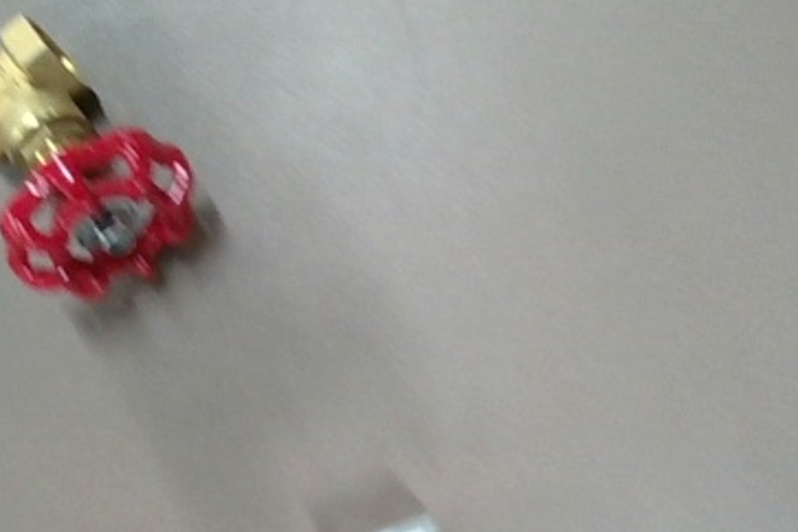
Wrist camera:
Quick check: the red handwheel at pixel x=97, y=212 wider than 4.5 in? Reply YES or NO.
NO
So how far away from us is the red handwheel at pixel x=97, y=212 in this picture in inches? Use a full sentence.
The red handwheel at pixel x=97, y=212 sits 8.1 in from the camera.
